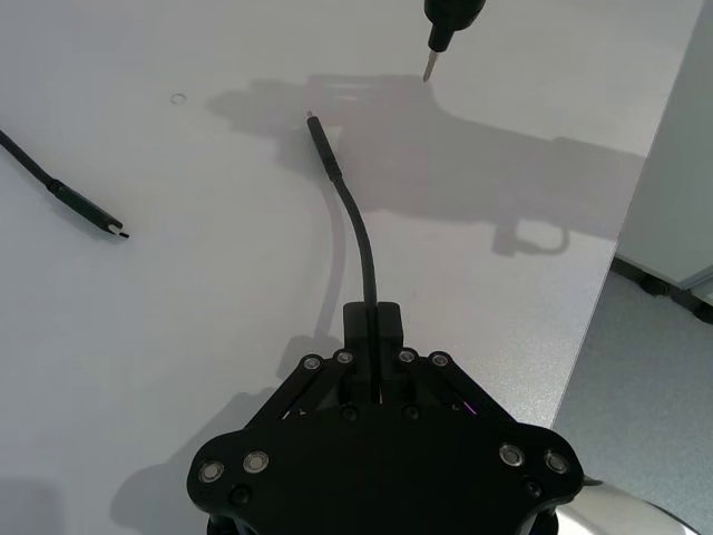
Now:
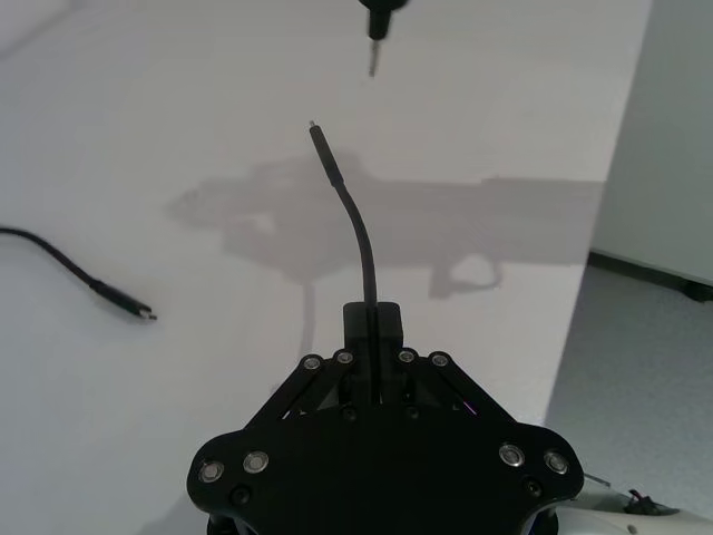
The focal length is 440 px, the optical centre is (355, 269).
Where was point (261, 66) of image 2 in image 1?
out of view
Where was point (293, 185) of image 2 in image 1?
[306, 104]
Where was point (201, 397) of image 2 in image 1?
[177, 339]
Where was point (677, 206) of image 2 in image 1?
[657, 200]
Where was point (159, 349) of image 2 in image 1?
[130, 275]
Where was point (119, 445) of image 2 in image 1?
[72, 385]
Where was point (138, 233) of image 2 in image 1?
[112, 130]
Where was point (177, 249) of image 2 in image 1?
[160, 157]
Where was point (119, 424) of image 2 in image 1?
[73, 359]
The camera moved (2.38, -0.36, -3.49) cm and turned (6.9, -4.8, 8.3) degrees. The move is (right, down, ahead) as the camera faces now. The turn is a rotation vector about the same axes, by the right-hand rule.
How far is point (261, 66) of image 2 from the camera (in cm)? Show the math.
Match in image 1: out of view, so can't triangulate
Depth by eye ≈ 38.6 cm
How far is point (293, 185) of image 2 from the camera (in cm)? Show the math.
Match in image 1: (306, 104)
Lens distortion: small
With the camera's turn undone = (306, 104) rotated by (-6.9, 4.8, -8.3) degrees = (326, 169)
Disparity in x = 326 − 293 = 33 px
Pixels from centre = 326 − 355 = -29 px
Depth = (focal length × move right − pixels from centre × move ahead) ÷ disparity = (440 × 2.38 − (-29) × (-3.49)) ÷ 33 = (1047.2 − 101.21) ÷ 33 = 945.99 ÷ 33 = 28.7 cm
